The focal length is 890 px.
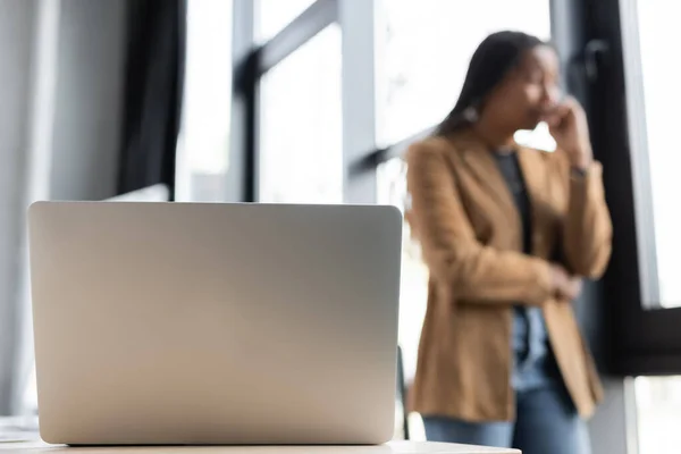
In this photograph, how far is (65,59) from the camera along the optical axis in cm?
434

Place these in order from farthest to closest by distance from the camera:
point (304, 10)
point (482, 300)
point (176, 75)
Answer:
point (176, 75) → point (304, 10) → point (482, 300)

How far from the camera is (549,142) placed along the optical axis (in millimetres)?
2236

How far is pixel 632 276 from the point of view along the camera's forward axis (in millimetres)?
2016

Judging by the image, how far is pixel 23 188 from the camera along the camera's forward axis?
4055 millimetres

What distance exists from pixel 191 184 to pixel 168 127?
288mm

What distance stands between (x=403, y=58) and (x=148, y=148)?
1.75m

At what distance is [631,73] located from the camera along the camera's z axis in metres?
2.08

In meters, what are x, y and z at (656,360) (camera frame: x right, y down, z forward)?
(0.69, 0.29, 1.93)

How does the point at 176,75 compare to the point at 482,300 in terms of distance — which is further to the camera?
the point at 176,75

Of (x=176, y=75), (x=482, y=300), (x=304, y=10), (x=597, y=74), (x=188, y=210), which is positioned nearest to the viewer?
(x=188, y=210)

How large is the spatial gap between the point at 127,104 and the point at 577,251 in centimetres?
303

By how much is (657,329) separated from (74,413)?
138 cm

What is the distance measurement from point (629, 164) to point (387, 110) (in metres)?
1.13

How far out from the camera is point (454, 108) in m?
1.99

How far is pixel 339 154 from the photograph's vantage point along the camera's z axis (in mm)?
3092

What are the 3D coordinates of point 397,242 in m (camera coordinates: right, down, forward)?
(0.06, 0.02, 1.00)

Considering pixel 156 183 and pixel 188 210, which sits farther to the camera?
pixel 156 183

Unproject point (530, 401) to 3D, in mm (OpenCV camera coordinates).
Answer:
(385, 353, 1798)

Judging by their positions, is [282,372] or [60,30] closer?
[282,372]

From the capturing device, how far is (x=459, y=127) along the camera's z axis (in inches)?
78.2

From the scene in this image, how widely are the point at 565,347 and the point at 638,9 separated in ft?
2.83

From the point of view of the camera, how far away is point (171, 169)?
4.18 meters
